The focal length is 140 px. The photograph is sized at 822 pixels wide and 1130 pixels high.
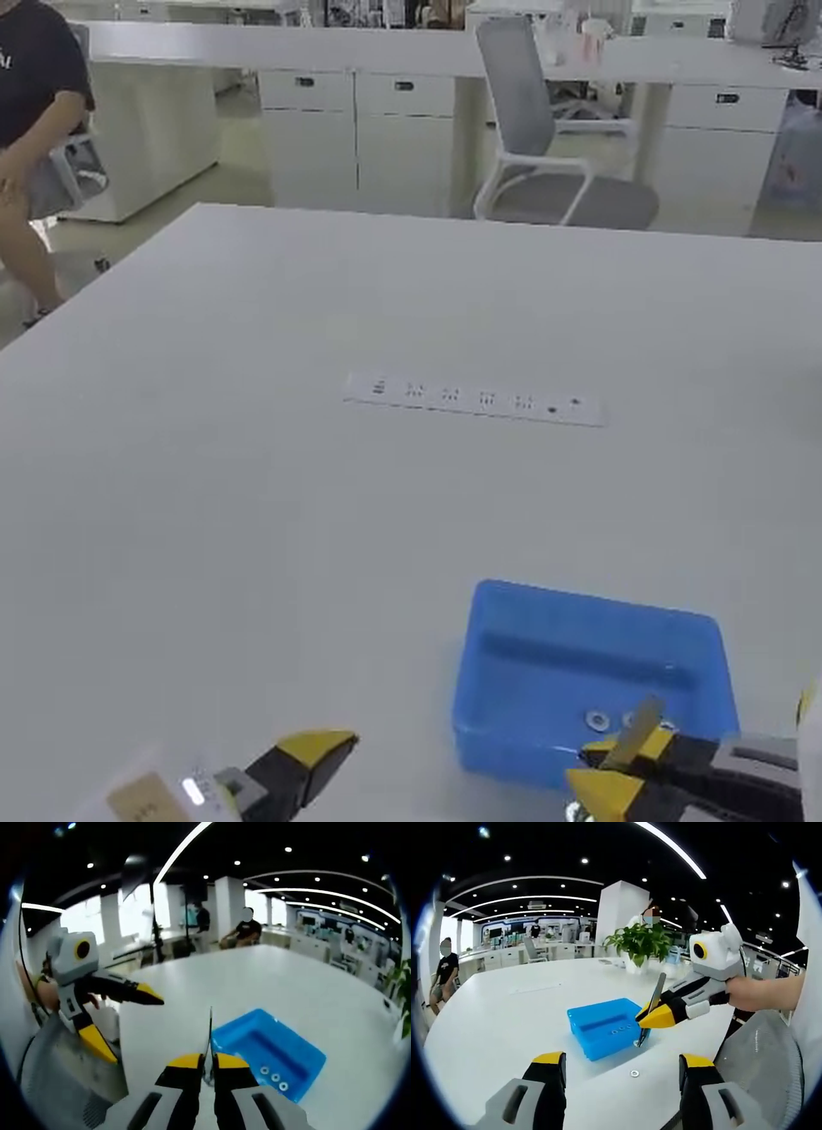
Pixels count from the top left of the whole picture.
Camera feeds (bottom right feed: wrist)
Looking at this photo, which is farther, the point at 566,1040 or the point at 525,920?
the point at 525,920

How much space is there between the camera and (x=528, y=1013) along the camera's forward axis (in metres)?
0.33

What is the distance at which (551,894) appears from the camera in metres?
3.21

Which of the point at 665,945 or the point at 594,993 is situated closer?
the point at 594,993

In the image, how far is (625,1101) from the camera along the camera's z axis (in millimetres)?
155

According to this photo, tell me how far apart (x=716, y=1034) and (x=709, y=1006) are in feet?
0.88

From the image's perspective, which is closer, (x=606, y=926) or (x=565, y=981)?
(x=565, y=981)

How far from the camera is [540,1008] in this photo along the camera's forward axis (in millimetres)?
359

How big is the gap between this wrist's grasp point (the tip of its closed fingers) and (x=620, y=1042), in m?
0.14

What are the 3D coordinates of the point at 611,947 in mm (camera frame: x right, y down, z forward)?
(-282, -892, 2812)

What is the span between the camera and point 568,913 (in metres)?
4.47

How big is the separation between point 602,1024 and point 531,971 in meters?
0.67

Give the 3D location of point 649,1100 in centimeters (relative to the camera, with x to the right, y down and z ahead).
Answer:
(4.0, 17.6, 15.7)

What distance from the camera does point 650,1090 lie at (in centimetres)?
17.6

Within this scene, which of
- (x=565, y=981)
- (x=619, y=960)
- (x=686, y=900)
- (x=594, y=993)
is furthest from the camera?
(x=686, y=900)

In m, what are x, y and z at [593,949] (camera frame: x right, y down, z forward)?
(-0.914, -1.179, 3.782)

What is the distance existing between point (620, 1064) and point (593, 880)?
406.7cm

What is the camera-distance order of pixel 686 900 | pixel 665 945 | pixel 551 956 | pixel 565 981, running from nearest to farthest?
pixel 565 981
pixel 665 945
pixel 551 956
pixel 686 900

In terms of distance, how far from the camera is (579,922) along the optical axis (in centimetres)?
451.8

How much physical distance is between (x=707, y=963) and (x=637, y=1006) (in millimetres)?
212

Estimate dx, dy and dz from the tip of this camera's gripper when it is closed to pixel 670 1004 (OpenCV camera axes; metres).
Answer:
(0.058, -0.039, 0.057)

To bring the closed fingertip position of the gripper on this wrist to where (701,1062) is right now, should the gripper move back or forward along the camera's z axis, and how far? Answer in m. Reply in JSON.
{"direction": "back", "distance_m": 0.034}

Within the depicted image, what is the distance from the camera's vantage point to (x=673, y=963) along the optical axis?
77.6 cm

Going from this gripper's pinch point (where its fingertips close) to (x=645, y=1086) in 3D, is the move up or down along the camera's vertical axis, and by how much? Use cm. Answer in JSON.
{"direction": "down", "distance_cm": 10.5}

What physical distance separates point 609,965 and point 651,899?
3570 mm

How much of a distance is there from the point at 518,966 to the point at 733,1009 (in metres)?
1.36

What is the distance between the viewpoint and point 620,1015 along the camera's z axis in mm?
369
